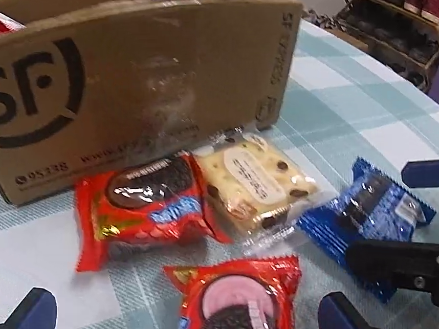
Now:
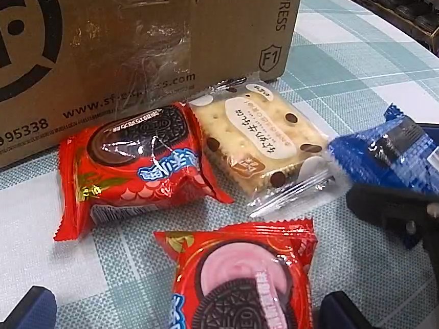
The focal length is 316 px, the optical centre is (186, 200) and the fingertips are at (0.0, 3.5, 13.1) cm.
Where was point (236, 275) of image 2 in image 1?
[232, 302]
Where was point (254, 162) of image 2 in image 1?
[248, 207]
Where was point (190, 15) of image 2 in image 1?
[195, 73]
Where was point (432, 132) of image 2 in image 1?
[423, 169]
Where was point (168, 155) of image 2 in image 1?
[175, 202]
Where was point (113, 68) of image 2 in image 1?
[126, 119]
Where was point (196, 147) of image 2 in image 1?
[199, 194]
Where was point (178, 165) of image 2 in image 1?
[185, 210]
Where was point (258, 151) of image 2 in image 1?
[252, 197]
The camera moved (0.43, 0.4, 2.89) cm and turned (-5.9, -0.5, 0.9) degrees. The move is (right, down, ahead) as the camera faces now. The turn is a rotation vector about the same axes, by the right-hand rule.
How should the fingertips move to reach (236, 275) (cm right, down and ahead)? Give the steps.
In image 1: (232, 302)
Lens distortion: small
Without the rotation = (232, 302) rotated by (5.9, 0.5, -0.9) degrees = (235, 266)
Disparity in y = 266 − 275 = -9 px, too small to triangulate
Depth by eye ≈ 12.1 cm
Right of the camera = (x − centre x) × depth / focal length = (236 − 186) × 12.1 / 316 = 1.9 cm
Down from the camera = (y − centre y) × depth / focal length = (275 − 200) × 12.1 / 316 = 2.9 cm
From the fingertips = (right, down, depth) − fingertips = (1.9, 2.9, 12.1) − (0.0, 3.5, 13.1) = (1.9, -0.6, -1.0) cm
Between the fingers? yes
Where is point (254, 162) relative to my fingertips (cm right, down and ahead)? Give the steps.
In image 1: (248, 207)
Lens distortion: small
Without the rotation = (248, 207) rotated by (5.9, 0.5, -0.9) degrees = (251, 173)
Disparity in y = 173 − 162 = 11 px
Pixels from centre = 173 − 200 = -27 px
Depth = (focal length × move down − pixels from centre × move ahead) / disparity = (316 × 0.4 − (-27) × 2.89) / 11 = (126.4 − (-78.03)) / 11 = 204.43 / 11 = 18.6 cm
Right of the camera = (x − centre x) × depth / focal length = (254 − 186) × 18.6 / 316 = 4.0 cm
Down from the camera = (y − centre y) × depth / focal length = (162 − 200) × 18.6 / 316 = -2.2 cm
From the fingertips = (right, down, depth) − fingertips = (4.0, -2.2, 18.6) − (0.0, 3.5, 13.1) = (4.0, -5.7, 5.5) cm
Between the fingers? no
